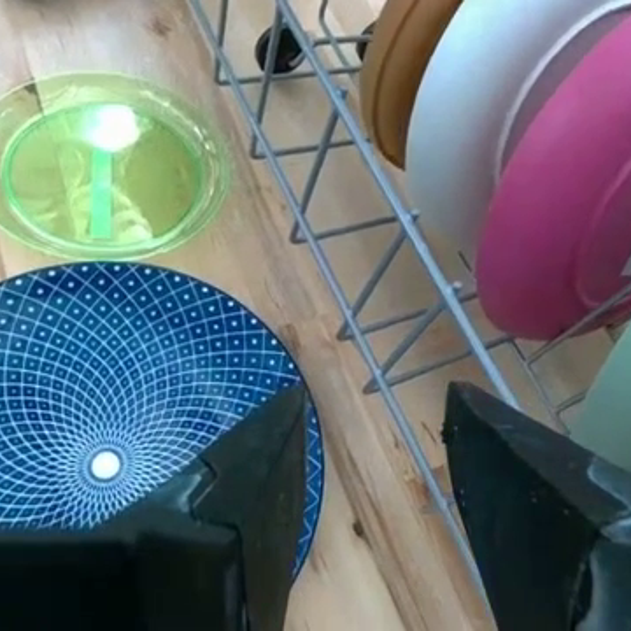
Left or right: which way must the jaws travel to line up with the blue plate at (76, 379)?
left

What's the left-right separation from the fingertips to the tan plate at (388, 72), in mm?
17 to the right

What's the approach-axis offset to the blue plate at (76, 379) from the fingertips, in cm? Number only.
16.6

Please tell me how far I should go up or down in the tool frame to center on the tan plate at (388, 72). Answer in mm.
69 up

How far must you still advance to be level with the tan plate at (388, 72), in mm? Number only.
213

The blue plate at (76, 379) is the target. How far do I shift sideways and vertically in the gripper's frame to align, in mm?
144 to the left, 80 down

